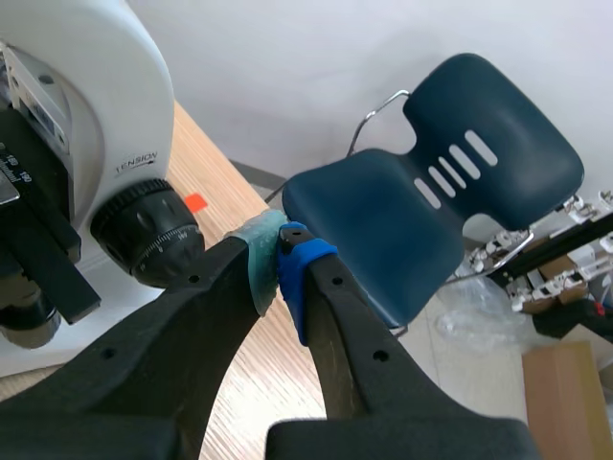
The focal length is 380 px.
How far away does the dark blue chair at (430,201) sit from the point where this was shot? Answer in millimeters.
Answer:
Around 1140 millimeters.
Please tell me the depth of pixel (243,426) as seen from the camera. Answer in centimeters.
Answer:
Roughly 31.5 centimeters.
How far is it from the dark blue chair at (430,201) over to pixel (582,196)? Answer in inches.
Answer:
It's about 28.2 inches.
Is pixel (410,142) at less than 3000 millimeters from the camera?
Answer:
Yes
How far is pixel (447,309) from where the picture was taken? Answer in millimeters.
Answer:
Estimated at 1589 millimeters.
